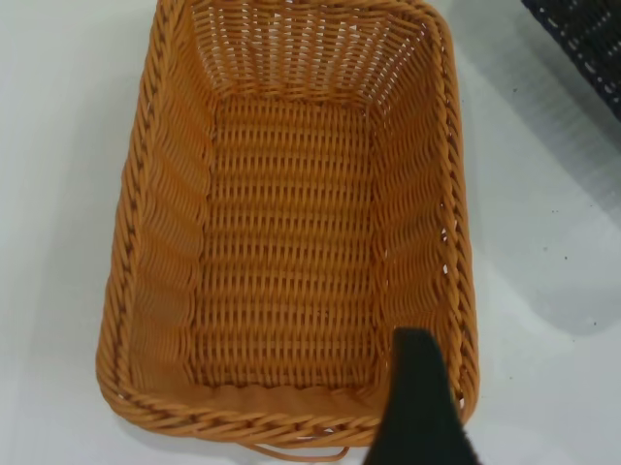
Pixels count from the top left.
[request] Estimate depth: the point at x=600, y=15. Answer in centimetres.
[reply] about 42.3 cm
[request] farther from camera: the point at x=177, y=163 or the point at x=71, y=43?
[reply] the point at x=71, y=43
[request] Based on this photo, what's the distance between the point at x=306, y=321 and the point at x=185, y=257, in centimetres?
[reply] about 9.0 cm
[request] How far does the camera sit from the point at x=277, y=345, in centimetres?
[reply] about 38.8 cm
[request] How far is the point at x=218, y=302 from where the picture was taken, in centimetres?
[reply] about 39.6 cm
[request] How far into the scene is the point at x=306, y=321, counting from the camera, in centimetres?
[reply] about 39.7 cm
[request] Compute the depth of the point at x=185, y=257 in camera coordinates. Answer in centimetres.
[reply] about 38.7 cm
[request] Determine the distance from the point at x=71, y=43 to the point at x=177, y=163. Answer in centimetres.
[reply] about 16.6 cm
